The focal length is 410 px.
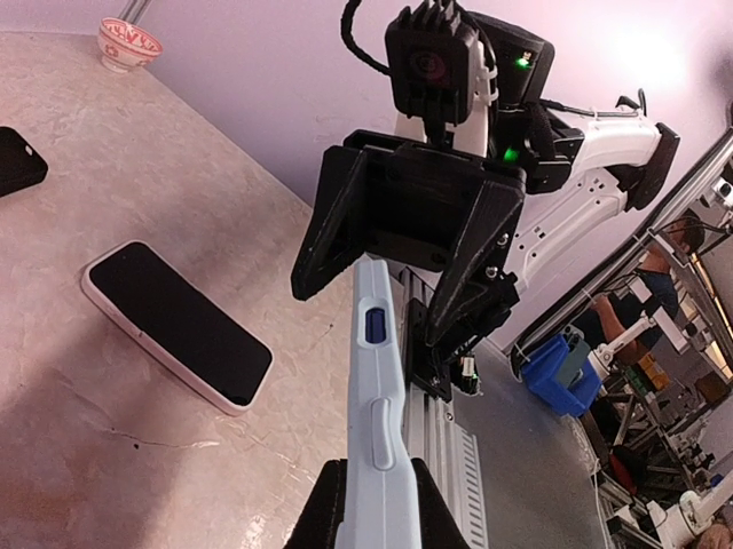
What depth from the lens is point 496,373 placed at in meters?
0.667

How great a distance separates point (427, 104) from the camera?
16.5cm

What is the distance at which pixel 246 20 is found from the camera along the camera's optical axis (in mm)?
585

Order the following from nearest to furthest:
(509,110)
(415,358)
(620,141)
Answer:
(509,110)
(620,141)
(415,358)

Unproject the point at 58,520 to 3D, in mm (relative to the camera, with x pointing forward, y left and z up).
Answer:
(126, 146, -116)

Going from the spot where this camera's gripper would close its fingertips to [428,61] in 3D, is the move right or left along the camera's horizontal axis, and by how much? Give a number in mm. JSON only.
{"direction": "right", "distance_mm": 23}

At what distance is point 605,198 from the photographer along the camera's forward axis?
0.462m

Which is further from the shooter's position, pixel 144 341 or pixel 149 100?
pixel 149 100

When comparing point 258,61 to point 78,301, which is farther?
point 258,61

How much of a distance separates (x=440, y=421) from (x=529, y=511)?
0.172m

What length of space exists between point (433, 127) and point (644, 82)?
64.9 cm

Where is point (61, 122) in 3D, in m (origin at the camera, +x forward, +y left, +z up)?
(0.316, 0.319, 0.159)

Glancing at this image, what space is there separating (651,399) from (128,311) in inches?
162.12

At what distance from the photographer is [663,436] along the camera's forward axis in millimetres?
2540

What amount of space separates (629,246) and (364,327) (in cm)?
74.3

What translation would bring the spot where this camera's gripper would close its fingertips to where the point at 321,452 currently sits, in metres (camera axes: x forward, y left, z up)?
(0.195, 0.037, -0.085)

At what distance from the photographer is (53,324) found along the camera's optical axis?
0.195 meters

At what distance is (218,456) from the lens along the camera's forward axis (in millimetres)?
223

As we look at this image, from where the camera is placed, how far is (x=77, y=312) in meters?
0.215

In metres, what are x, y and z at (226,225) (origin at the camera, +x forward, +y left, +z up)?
(0.417, 0.153, 0.053)

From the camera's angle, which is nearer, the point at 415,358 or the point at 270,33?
the point at 415,358

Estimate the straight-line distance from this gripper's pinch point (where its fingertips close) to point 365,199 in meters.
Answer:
0.145

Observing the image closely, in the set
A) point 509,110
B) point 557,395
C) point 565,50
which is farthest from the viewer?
point 557,395

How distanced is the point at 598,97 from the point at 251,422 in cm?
70.8

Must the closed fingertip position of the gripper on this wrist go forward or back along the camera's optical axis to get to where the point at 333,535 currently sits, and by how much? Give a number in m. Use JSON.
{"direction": "back", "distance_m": 0.033}

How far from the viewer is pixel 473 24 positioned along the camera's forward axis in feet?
0.467

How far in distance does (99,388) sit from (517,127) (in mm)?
313
